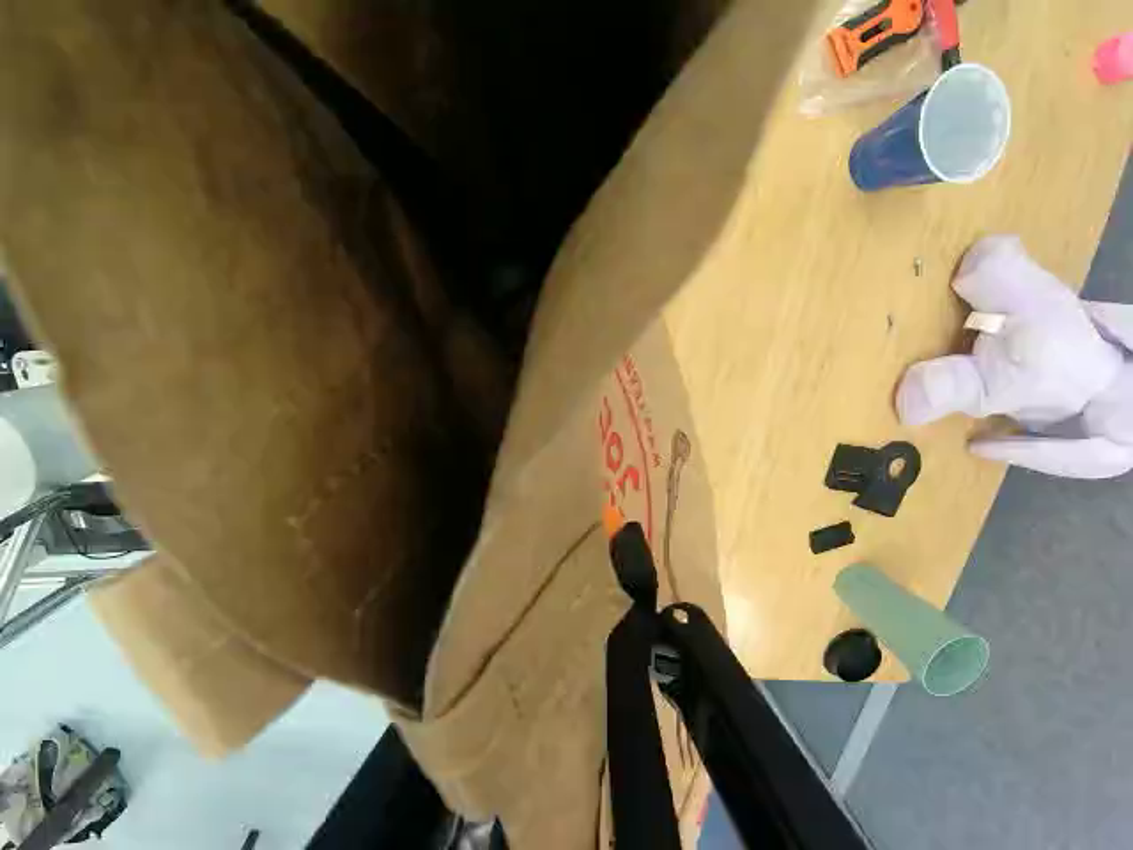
Prompt: To grasp the green cup located at x=939, y=664, what opening width is needed? (Unit: millimeters)
Response: Looks like 73 millimeters.

Prompt: Can you estimate how far the blue cup located at x=949, y=133 is from the green cup located at x=939, y=664? (Unit: millimeters)
Response: About 600 millimeters, straight-line.

Prompt: What depth would a depth sensor at the camera report for the pale lilac plush toy located at x=1048, y=363? (Unit: millimeters)
Response: It's about 429 millimeters away.

